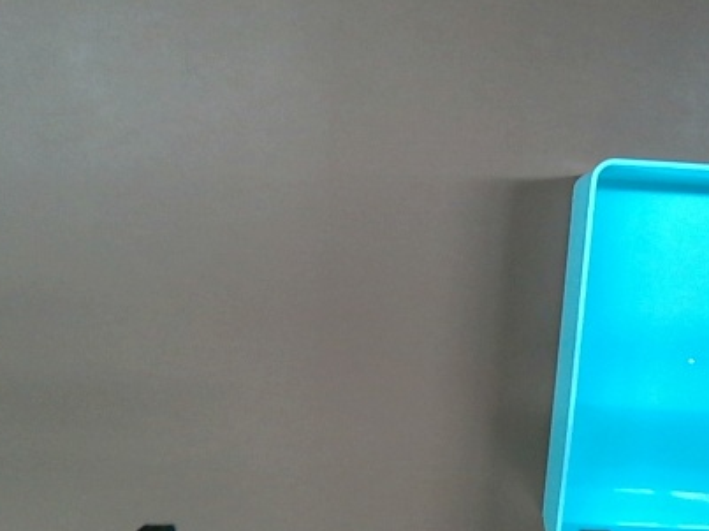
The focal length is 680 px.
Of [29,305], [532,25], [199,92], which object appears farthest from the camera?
[29,305]

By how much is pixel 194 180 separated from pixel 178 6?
13.3 cm

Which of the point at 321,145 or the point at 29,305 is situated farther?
the point at 29,305

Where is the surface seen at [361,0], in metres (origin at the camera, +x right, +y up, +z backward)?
(0.007, 0.203, -0.532)

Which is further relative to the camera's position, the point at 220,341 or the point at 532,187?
the point at 220,341

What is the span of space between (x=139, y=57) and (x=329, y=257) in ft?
0.70

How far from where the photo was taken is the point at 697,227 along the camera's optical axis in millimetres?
524

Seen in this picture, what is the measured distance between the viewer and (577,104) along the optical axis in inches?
20.59

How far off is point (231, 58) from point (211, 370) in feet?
0.83

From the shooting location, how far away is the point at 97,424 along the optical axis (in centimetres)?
59.9

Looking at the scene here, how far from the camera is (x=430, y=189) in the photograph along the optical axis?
0.54 meters

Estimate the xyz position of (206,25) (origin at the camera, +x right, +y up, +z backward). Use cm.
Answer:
(-11.2, 18.5, -54.7)

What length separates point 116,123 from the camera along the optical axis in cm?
56.5

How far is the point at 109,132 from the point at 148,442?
10.18 inches

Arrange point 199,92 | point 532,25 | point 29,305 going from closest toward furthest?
1. point 532,25
2. point 199,92
3. point 29,305

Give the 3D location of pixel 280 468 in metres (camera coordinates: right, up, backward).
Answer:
(-0.062, -0.175, -0.587)

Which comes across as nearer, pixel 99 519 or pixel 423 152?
pixel 423 152

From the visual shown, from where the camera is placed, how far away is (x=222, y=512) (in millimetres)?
597

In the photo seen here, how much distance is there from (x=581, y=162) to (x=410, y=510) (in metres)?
0.33

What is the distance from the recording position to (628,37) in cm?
51.3

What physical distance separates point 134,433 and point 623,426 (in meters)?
0.42

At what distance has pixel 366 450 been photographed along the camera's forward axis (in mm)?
577

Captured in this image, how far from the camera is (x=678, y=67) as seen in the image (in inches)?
20.13
